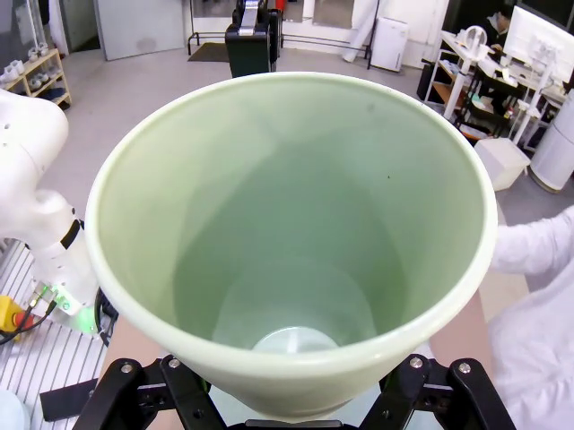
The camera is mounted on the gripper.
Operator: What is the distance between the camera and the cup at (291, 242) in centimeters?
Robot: 14 cm
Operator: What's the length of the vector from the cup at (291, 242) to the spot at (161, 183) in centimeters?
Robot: 6 cm
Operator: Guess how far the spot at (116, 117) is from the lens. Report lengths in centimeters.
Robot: 237 cm
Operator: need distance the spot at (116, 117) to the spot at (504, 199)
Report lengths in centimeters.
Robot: 312 cm
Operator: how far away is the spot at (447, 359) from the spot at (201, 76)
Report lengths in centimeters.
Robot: 314 cm
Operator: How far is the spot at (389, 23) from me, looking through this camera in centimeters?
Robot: 286 cm
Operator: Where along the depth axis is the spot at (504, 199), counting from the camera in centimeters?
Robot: 200 cm
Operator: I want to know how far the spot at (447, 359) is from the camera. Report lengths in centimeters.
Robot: 42 cm
